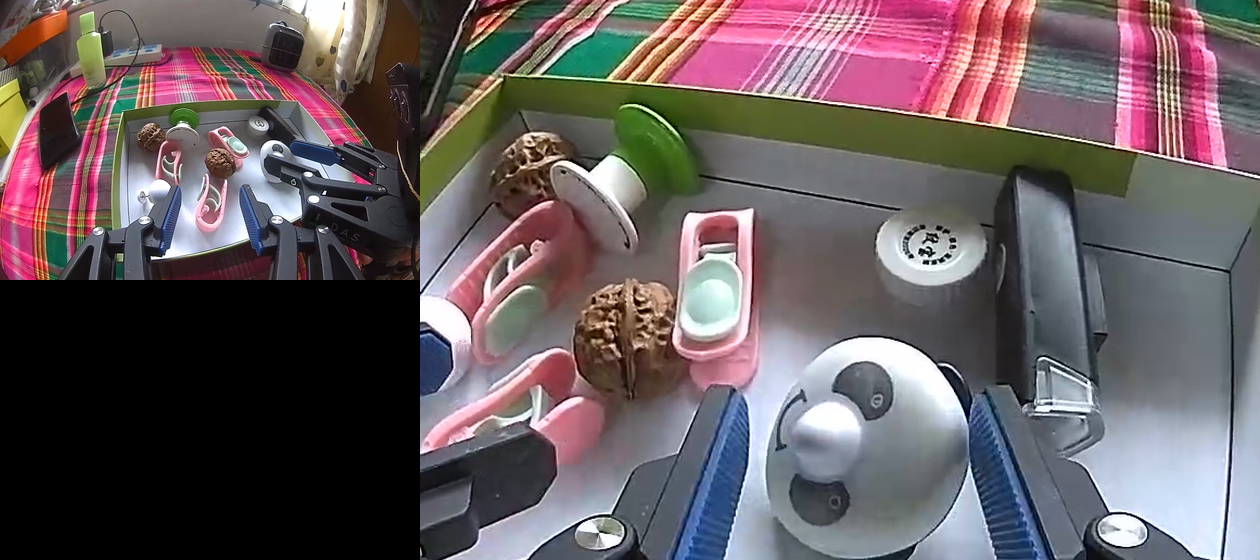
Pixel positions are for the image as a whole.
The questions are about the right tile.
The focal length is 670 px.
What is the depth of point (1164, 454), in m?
0.134
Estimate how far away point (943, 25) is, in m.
0.259
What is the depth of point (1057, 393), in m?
0.119
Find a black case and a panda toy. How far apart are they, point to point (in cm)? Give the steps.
Black case: pixel (1043, 290), depth ≈ 13.5 cm
Panda toy: pixel (864, 459), depth ≈ 10.7 cm
Gap in the image plane ≈ 4.6 cm
Depth gap = 13.5 - 10.7 = 2.8 cm
Distance = √(gap in the image plane² + depth gap²) = √(4.6² + 2.8²) = 5.4 cm
